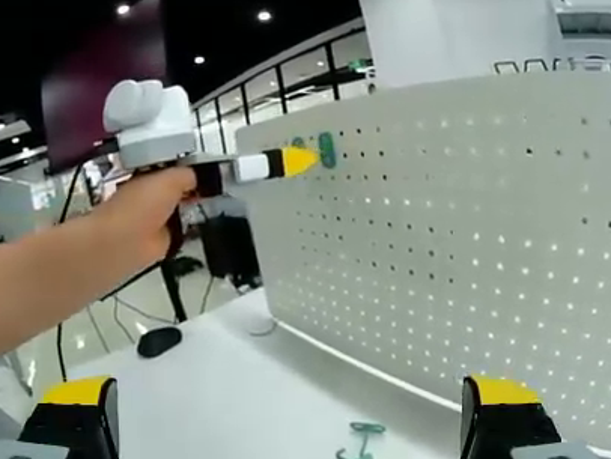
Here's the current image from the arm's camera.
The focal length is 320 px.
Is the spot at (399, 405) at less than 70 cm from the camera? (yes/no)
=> Yes.
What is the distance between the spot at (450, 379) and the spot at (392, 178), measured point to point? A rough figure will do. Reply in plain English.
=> About 25 cm apart.
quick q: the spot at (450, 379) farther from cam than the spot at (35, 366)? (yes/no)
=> No.
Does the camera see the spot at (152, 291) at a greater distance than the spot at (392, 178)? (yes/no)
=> Yes.
